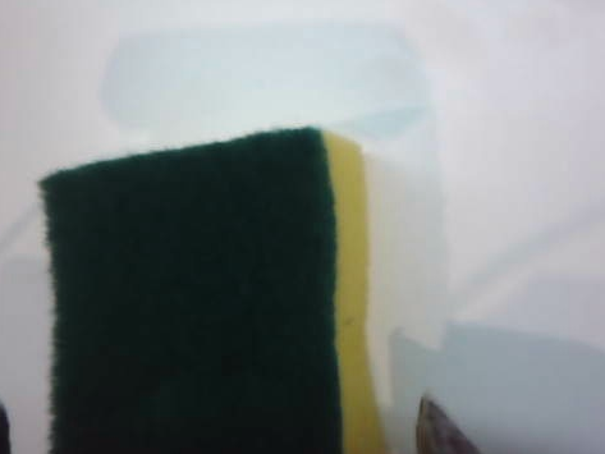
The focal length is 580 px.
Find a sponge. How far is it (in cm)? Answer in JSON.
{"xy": [209, 264], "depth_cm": 11.8}
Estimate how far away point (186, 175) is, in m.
0.12
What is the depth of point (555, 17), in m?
0.12
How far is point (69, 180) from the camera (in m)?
0.13
